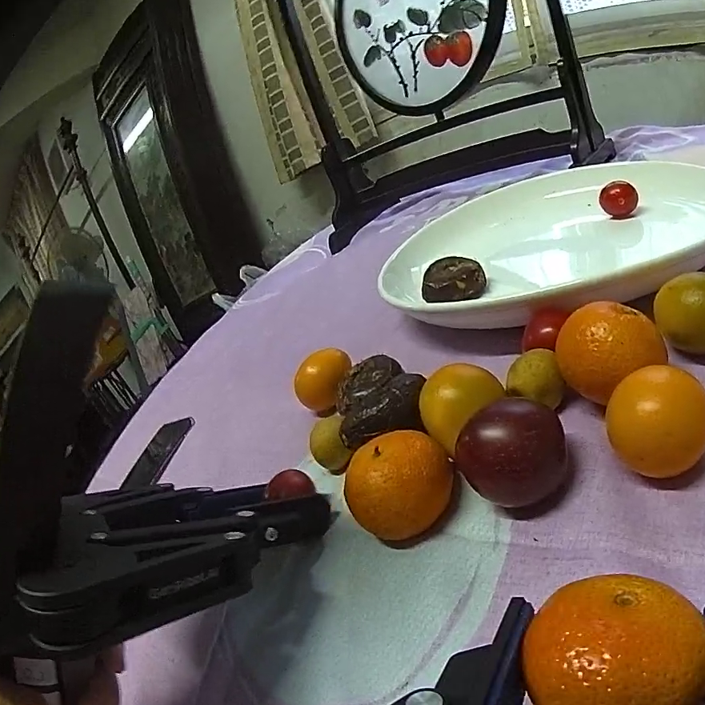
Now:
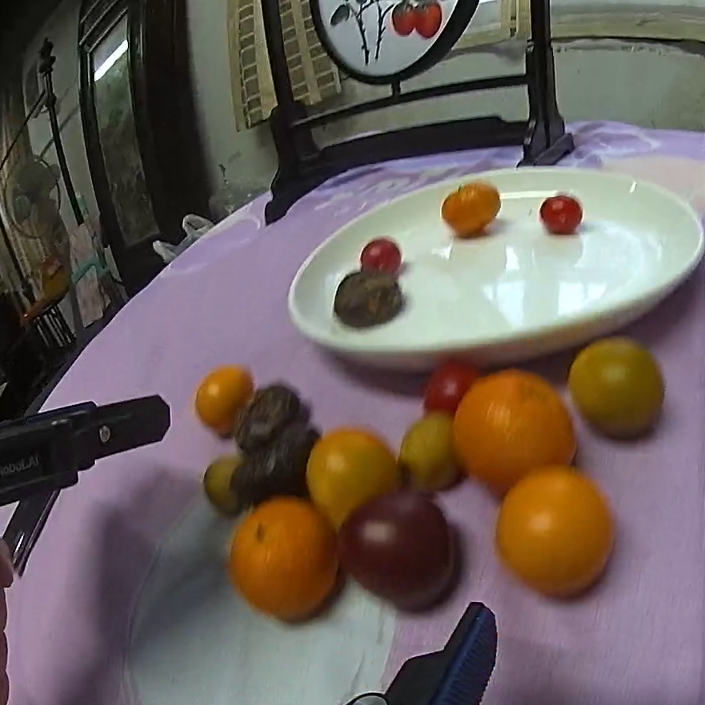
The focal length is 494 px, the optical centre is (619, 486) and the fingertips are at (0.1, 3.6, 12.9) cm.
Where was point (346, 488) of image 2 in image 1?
[459, 408]
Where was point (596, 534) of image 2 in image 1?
[700, 415]
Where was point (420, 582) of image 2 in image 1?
[537, 479]
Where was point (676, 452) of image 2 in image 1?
out of view
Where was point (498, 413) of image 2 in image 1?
[596, 328]
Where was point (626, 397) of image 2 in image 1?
out of view
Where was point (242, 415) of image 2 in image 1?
[343, 384]
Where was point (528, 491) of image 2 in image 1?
[633, 383]
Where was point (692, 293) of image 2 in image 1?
out of view
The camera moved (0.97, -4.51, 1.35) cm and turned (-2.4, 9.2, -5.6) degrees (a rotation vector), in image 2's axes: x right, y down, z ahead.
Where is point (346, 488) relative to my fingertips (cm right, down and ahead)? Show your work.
In image 1: (459, 408)
Lens distortion: noticeable, but triangulation still works here
Corrected for the turn = (459, 408) rotated by (2.4, -9.2, 5.6) degrees = (374, 360)
Disparity in y = 360 - 488 = -128 px
Pixels from centre = 360 - 486 = -126 px
Depth = (focal length × move down - pixels from centre × move ahead) / disparity = (494 × (-4.51) - (-126) × 1.35) / (-128) = (-2227.94 - (-170.1)) / (-128) = -2057.84 / (-128) = 16.1 cm
Right of the camera ≈ -10.0 cm
Down from the camera ≈ 0.1 cm
Offset = (right, down, depth) - fingertips = (-10.0, 0.1, 16.1) - (0.1, 3.6, 12.9) = (-10.1, -3.5, 3.2) cm
Between the fingers? no
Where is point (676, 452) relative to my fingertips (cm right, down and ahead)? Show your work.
In image 1: out of view, so can't triangulate
Estimated depth ≈ 19.8 cm
Right of the camera = (x - centre x) × depth / focal length = (676 - 619) × 19.8 / 494 = 2.3 cm
Down from the camera = (y - centre y) × depth / focal length = (452 - 486) × 19.8 / 494 = -1.4 cm
Offset = (right, down, depth) - fingertips = (2.3, -1.4, 19.8) - (0.1, 3.6, 12.9) = (2.2, -5.0, 6.9) cm
Between the fingers? no
